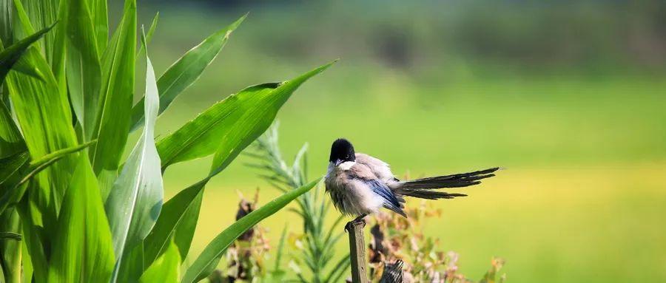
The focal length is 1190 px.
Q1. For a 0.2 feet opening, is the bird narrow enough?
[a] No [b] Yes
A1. [a]

